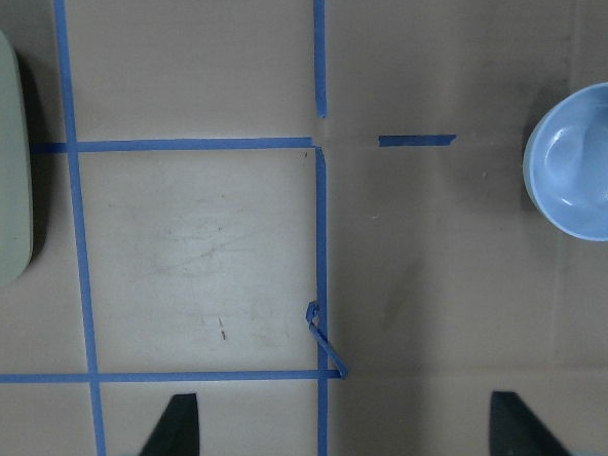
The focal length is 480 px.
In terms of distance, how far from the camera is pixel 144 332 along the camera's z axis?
49.1cm

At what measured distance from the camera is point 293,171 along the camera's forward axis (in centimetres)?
46.0

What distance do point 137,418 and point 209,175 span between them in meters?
0.272

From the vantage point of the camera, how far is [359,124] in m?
0.451

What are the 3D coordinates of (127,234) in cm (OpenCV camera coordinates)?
(-17.4, 0.7, 47.3)

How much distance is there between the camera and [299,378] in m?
0.498

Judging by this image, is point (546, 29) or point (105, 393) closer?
point (546, 29)

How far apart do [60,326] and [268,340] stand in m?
0.214

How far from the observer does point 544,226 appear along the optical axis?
0.466 metres

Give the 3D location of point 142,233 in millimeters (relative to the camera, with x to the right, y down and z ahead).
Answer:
(-160, 6, 473)

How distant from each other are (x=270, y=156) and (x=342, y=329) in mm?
189

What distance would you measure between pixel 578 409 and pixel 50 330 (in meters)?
0.558

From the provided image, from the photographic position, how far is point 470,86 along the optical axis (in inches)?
17.46

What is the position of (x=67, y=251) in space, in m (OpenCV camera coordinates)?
(-0.236, 0.023, 0.477)

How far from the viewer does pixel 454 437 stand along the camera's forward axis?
507 millimetres

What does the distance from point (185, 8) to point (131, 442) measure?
1.459 ft

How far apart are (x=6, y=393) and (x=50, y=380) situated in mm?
51

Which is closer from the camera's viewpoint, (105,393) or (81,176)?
(81,176)

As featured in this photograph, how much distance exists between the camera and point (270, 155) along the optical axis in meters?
0.458

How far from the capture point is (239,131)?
0.454 meters

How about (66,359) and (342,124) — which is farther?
(66,359)
